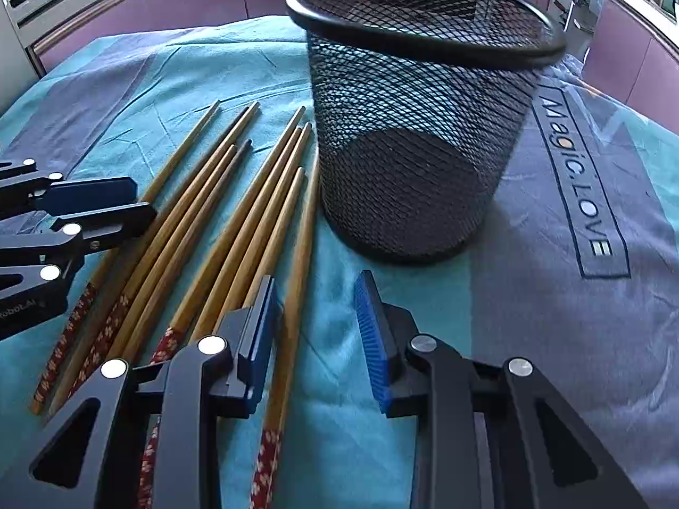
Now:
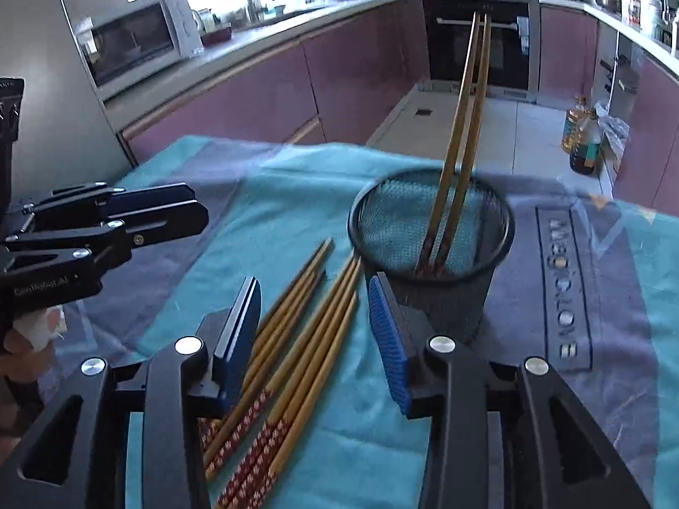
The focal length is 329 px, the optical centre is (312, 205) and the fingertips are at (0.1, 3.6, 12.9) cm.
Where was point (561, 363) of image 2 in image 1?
[596, 262]
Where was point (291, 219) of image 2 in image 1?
[206, 91]
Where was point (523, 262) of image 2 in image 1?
[524, 135]
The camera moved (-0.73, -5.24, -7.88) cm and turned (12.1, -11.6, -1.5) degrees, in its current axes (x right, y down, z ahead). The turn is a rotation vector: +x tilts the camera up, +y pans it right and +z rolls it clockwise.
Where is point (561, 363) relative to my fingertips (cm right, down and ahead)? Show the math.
In image 1: (596, 262)
Lens distortion: noticeable, but triangulation still works here
Without the rotation = (596, 262) rotated by (-12.1, 11.6, 1.5) degrees = (767, 374)
Parallax in x = 767 - 561 = 206 px
Pixels from centre = 767 - 312 = 455 px
Depth = (focal length × move right - pixels from centre × move ahead) / parallax = (329 × (-0.73) - 455 × (-7.88)) / 206 = (-240.17 - (-3585.4)) / 206 = 3345.23 / 206 = 16.2 cm
Right of the camera ≈ 17.5 cm
Down from the camera ≈ 11.1 cm
From the fingertips = (right, down, depth) - fingertips = (17.5, 11.1, 16.2) - (0.1, 3.6, 12.9) = (17.4, 7.5, 3.3) cm
Would closing now pinch that exact spot? no
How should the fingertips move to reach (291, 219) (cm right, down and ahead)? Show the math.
In image 1: (206, 91)
Lens distortion: too large to triangulate
Depth ≈ 33.6 cm
Right of the camera = (x - centre x) × depth / focal length = (291 - 312) × 33.6 / 329 = -2.1 cm
Down from the camera = (y - centre y) × depth / focal length = (219 - 205) × 33.6 / 329 = 1.4 cm
From the fingertips = (right, down, depth) - fingertips = (-2.1, 1.4, 33.6) - (0.1, 3.6, 12.9) = (-2.2, -2.2, 20.7) cm
Would closing now pinch that exact spot? no
